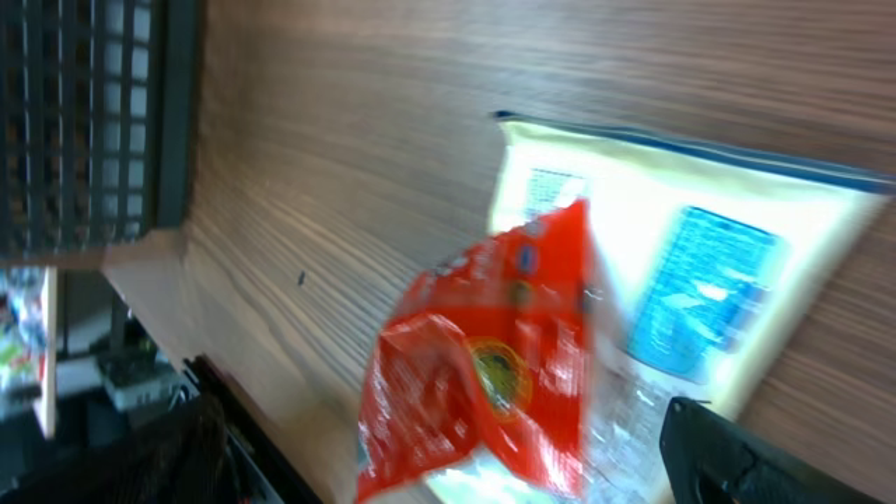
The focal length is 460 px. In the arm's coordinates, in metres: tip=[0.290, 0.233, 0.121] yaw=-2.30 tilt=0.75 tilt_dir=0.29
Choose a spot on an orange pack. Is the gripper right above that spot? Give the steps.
Orange pack: pixel (478, 378)
Where the gripper would land: (612, 329)
Gap right in the image: about -0.038 m
Gap up in the image: about -0.019 m
Image right, in the arm's axes = (cos(yaw), sin(yaw)) = (cos(-2.30), sin(-2.30)) = (-0.666, -0.746)
Image up, in the arm's axes = (-sin(yaw), cos(yaw)) = (0.746, -0.666)
Move = gap right * image right + gap up * image up = -0.038 * (-0.666, -0.746) + (-0.019) * (0.746, -0.666) = (0.011, 0.041) m
Goal = tip + move = (0.290, 0.233) + (0.011, 0.041) = (0.301, 0.274) m
Distance to move = sqrt(0.011^2 + 0.041^2) = 0.042 m
Lined up (within 0.02 m)? 0.042 >= 0.02, so no
